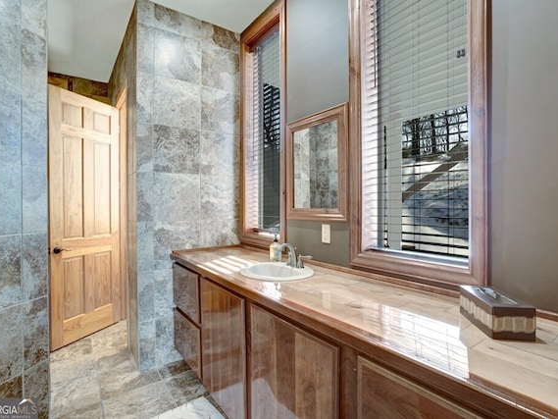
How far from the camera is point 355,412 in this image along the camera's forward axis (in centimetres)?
87

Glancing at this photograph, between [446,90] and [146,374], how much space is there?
2782 millimetres

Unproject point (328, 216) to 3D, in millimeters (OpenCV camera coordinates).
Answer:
(303, 42, 1715)

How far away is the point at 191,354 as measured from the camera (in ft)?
6.79

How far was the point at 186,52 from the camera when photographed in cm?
243

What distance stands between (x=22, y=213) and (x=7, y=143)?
0.37 m

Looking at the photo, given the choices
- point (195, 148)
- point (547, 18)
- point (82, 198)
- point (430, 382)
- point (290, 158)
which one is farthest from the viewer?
point (82, 198)

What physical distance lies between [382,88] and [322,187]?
0.65m

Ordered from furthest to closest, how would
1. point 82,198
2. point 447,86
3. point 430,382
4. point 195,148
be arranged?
point 82,198, point 195,148, point 447,86, point 430,382

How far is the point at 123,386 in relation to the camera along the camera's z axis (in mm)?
2121

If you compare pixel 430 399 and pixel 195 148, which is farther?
pixel 195 148

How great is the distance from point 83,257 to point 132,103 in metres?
1.67

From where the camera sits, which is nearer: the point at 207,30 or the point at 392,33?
the point at 392,33

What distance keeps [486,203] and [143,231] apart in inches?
87.7

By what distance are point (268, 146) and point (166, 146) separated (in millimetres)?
838

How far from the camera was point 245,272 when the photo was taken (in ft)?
5.36

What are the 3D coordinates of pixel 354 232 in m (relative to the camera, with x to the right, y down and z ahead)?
(0.43, 0.13, 1.56)

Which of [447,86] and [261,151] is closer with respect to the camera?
[447,86]

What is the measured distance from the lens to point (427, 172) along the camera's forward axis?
4.47 ft

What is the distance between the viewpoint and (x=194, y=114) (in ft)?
8.07

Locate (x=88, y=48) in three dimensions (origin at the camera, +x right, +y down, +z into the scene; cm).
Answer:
(-193, -164, 294)

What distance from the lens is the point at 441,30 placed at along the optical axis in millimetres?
1291

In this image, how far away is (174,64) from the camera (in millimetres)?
2364
